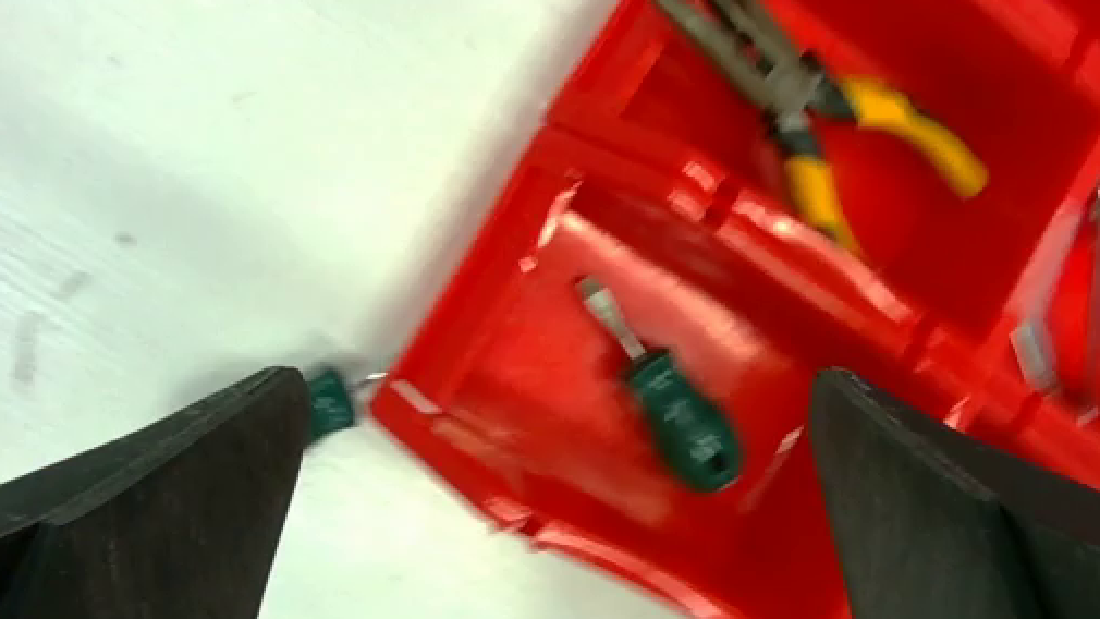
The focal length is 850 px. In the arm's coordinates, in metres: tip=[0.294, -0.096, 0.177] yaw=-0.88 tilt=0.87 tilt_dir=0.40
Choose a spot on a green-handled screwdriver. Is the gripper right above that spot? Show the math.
Green-handled screwdriver: pixel (674, 408)
Spot straight below the gripper: (434, 317)
Offset right in the picture ≈ 0.089 m
Offset up in the picture ≈ -0.037 m
Picture right, in the arm's axes = (cos(yaw), sin(yaw)) = (cos(-0.88), sin(-0.88)) = (0.637, -0.771)
Picture up, in the arm's axes = (-sin(yaw), cos(yaw)) = (0.771, 0.637)
Move = offset right * picture right + offset up * picture up = 0.089 * (0.637, -0.771) + (-0.037) * (0.771, 0.637) = (0.028, -0.092) m
Goal = tip + move = (0.294, -0.096) + (0.028, -0.092) = (0.322, -0.188) m
Length of the move = sqrt(0.028^2 + (-0.092)^2) = 0.096 m
Lined up (within 0.02 m)? 0.096 >= 0.02, so no
